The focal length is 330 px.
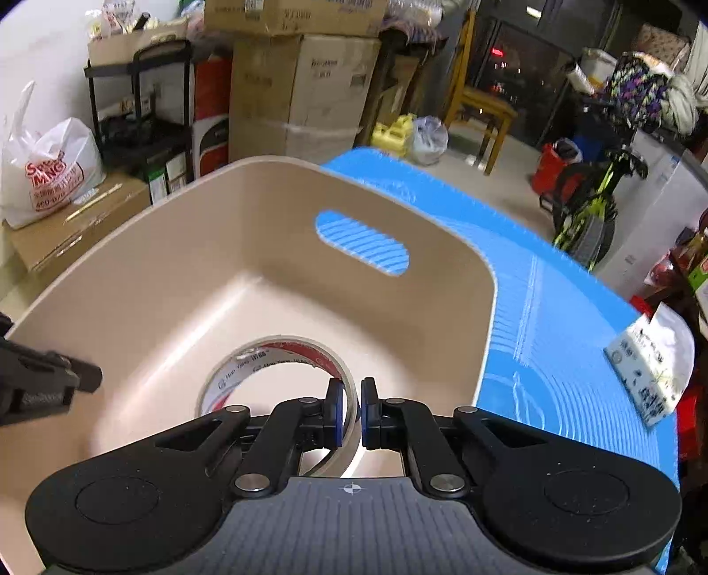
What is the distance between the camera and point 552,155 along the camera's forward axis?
1576mm

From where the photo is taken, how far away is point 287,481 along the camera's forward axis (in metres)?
0.061

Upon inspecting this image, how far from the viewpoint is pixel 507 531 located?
0.040m

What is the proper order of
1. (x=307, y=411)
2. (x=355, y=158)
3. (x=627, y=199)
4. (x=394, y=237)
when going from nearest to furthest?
(x=307, y=411) < (x=394, y=237) < (x=355, y=158) < (x=627, y=199)

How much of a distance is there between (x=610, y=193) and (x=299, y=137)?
0.914 m

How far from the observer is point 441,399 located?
18.0 cm

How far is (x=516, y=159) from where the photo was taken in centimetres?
213.7

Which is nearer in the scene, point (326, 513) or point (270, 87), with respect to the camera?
point (326, 513)

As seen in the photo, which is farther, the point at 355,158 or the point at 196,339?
the point at 355,158

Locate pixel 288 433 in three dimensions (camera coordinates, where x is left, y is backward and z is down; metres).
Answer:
(0.016, -0.077, 0.030)

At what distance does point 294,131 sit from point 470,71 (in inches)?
96.59

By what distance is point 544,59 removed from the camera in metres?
1.841

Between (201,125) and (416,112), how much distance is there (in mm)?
1271

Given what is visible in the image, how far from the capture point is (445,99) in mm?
1636

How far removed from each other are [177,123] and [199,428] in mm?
1051

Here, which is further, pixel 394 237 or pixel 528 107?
pixel 528 107

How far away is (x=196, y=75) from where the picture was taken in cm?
67.1

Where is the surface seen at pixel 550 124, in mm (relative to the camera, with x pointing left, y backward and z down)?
(-1745, -2217, -1656)

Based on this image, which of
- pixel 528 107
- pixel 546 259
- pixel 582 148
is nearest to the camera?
pixel 546 259

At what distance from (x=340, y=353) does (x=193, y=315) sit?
128 mm

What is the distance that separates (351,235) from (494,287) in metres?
0.223

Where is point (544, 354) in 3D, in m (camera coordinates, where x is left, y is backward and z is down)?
(-0.218, -0.331, 0.049)

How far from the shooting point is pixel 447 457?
2.58 inches
